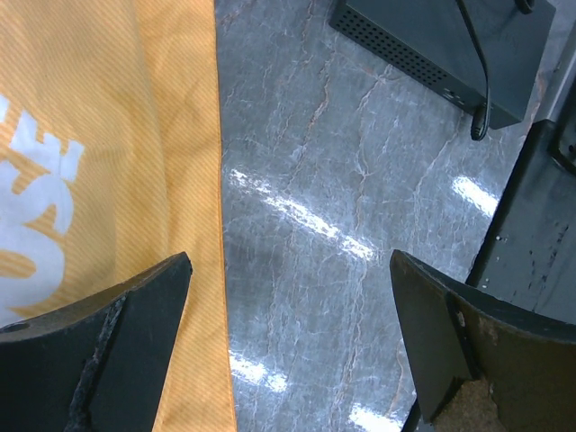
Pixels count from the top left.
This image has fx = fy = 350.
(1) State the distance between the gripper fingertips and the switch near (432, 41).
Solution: 18.8 centimeters.
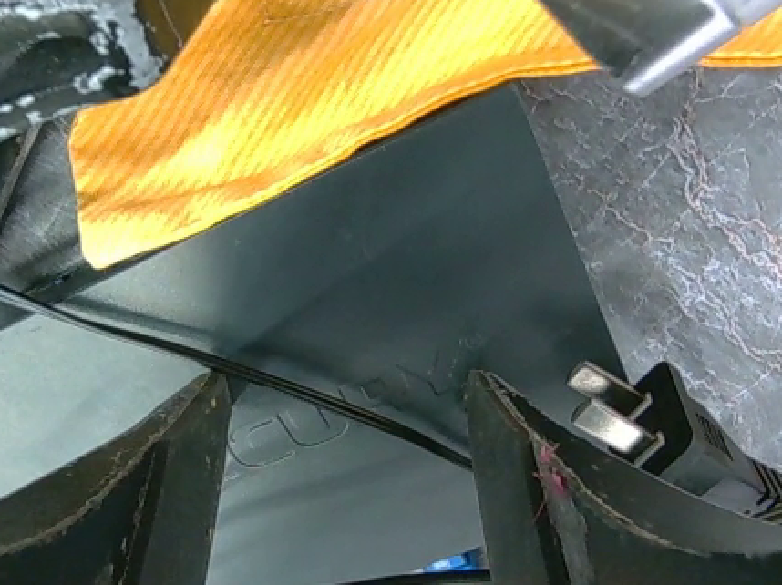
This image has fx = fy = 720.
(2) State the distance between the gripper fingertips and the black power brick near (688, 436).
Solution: 6.6 centimeters.
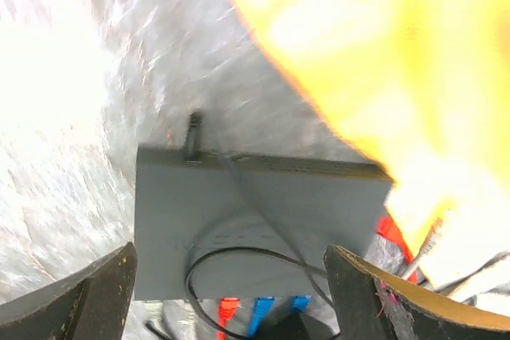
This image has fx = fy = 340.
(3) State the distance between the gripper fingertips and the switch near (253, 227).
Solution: 6.3 centimeters.
